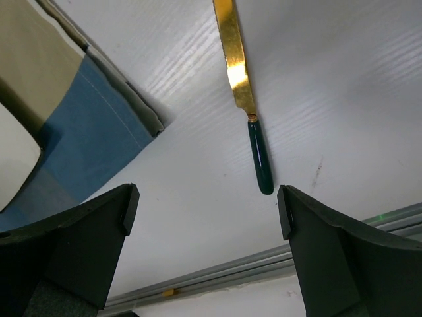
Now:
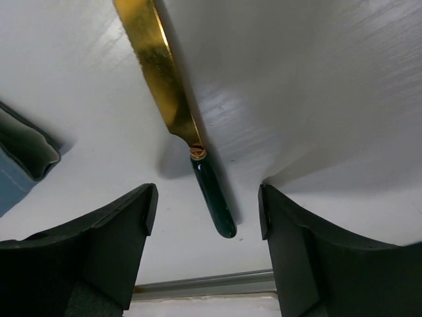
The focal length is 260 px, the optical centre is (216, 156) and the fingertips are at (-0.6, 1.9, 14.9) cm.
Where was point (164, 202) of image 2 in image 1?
[223, 168]
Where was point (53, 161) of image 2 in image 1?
[160, 129]
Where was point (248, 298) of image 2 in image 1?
[281, 278]
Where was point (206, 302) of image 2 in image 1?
[242, 291]
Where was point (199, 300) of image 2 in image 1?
[236, 289]
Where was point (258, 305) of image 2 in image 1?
[290, 291]
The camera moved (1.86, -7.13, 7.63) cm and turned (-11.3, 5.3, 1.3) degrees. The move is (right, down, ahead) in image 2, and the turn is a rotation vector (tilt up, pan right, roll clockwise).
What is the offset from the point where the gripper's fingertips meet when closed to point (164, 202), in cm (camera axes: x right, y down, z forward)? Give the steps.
Same point in image 1: (223, 168)
Lens distortion: small
With the camera's turn undone = (223, 168) rotated by (11.3, -5.3, -1.3) degrees = (198, 116)
Parallax in y = 116 − 202 = -86 px
Pixels from centre = 116 − 156 = -40 px
Depth = (focal length × move down − pixels from centre × move ahead) / parallax = (260 × (-7.13) − (-40) × 7.63) / (-86) = (-1853.8 − (-305.2)) / (-86) = -1548.6 / (-86) = 18.0 cm
Right of the camera = (x − centre x) × depth / focal length = (164 − 216) × 18.0 / 260 = -3.6 cm
Down from the camera = (y − centre y) × depth / focal length = (202 − 156) × 18.0 / 260 = 3.2 cm
From the fingertips = (right, down, depth) − fingertips = (-3.6, 3.2, 18.0) − (-0.6, 1.9, 14.9) = (-3.0, 1.3, 3.1) cm
Is that point where the fingertips would close? no
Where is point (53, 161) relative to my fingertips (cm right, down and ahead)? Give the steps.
Same point in image 1: (160, 129)
Lens distortion: small
With the camera's turn undone = (160, 129) rotated by (11.3, -5.3, -1.3) degrees = (130, 76)
Parallax in y = 76 − 161 = -85 px
Pixels from centre = 76 − 156 = -80 px
Depth = (focal length × move down − pixels from centre × move ahead) / parallax = (260 × (-7.13) − (-80) × 7.63) / (-85) = (-1853.8 − (-610.4)) / (-85) = -1243.4 / (-85) = 14.6 cm
Right of the camera = (x − centre x) × depth / focal length = (53 − 216) × 14.6 / 260 = -9.2 cm
Down from the camera = (y − centre y) × depth / focal length = (161 − 156) × 14.6 / 260 = 0.3 cm
From the fingertips = (right, down, depth) − fingertips = (-9.2, 0.3, 14.6) − (-0.6, 1.9, 14.9) = (-8.6, -1.6, -0.3) cm
Is that point where the fingertips would close? no
